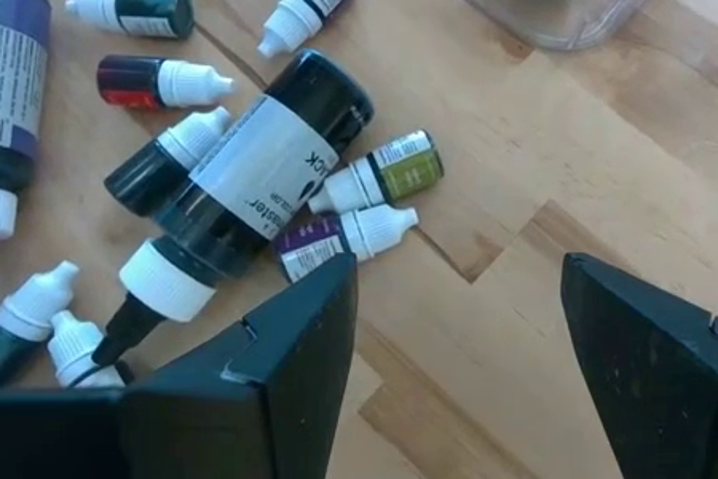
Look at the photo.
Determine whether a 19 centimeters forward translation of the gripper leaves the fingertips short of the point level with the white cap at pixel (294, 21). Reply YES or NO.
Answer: NO
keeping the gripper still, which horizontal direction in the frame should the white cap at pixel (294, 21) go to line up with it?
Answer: right
